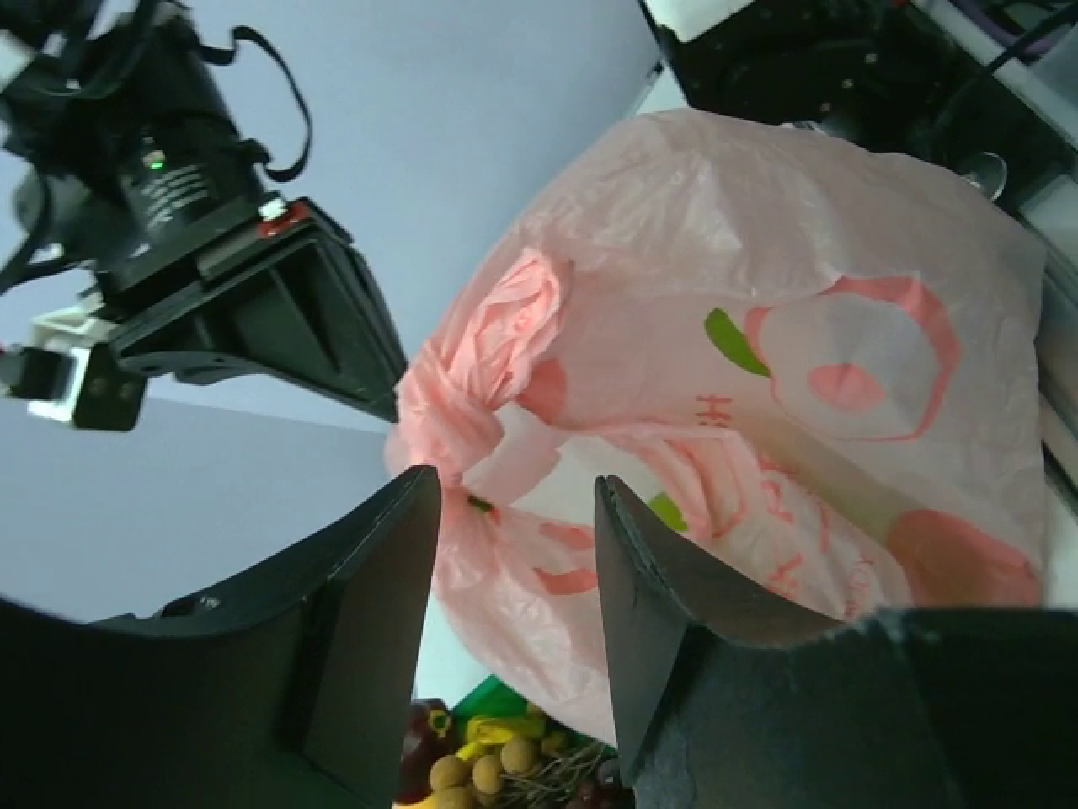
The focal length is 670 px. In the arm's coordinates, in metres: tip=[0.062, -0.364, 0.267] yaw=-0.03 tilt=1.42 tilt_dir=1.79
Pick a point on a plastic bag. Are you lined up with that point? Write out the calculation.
Plastic bag: at (765, 324)
Going straight down, the gripper lands at: (1035, 576)
Gap right in the image ≈ -0.007 m
Gap up in the image ≈ 0.077 m
Image right, in the arm's axes = (cos(yaw), sin(yaw)) = (cos(-0.03), sin(-0.03)) = (1.000, -0.030)
Image up, in the arm's axes = (-sin(yaw), cos(yaw)) = (0.030, 1.000)
Move = gap right × image right + gap up × image up = -0.007 × (1.000, -0.030) + 0.077 × (0.030, 1.000) = (-0.005, 0.077) m
Target = tip + move = (0.062, -0.364) + (-0.005, 0.077) = (0.057, -0.287) m
Distance to move = √((-0.005)² + 0.077²) = 0.077 m
Lined up (within 0.02 m)? 0.077 ≥ 0.02, so no
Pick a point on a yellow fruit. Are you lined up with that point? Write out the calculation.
Yellow fruit: at (450, 774)
Going straight down, the gripper lands at: (1035, 576)
Gap right in the image ≈ -0.381 m
Gap up in the image ≈ -0.102 m
Image right, in the arm's axes = (cos(yaw), sin(yaw)) = (cos(-0.03), sin(-0.03)) = (1.000, -0.030)
Image up, in the arm's axes = (-sin(yaw), cos(yaw)) = (0.030, 1.000)
Move = gap right × image right + gap up × image up = -0.381 × (1.000, -0.030) + (-0.102) × (0.030, 1.000) = (-0.384, -0.091) m
Target = tip + move = (0.062, -0.364) + (-0.384, -0.091) = (-0.322, -0.455) m
Distance to move = √((-0.384)² + (-0.091)²) = 0.395 m
Lined up (within 0.02 m)? 0.395 ≥ 0.02, so no
